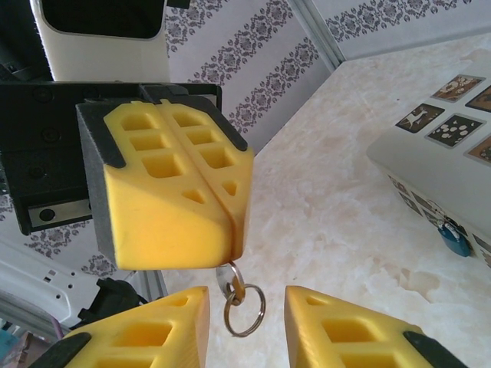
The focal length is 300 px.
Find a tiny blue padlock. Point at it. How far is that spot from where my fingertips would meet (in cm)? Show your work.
Where the fingertips would meet: at (247, 301), depth ≈ 9.3 cm
Tiny blue padlock: at (456, 241), depth ≈ 27.1 cm
Ahead = object depth - fingertip depth = 27.1 - 9.3 = 17.8 cm
Right of the fingertips ≈ 19.0 cm
Down from the fingertips ≈ 1.4 cm
Total distance = √(ahead² + right² + down²) = √(17.8² + 19.0² + 1.4²) = 26.1 cm
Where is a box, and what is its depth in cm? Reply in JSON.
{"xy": [433, 156], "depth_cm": 28.5}
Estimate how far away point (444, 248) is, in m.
0.307
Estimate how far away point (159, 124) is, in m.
0.104
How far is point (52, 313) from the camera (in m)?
0.397
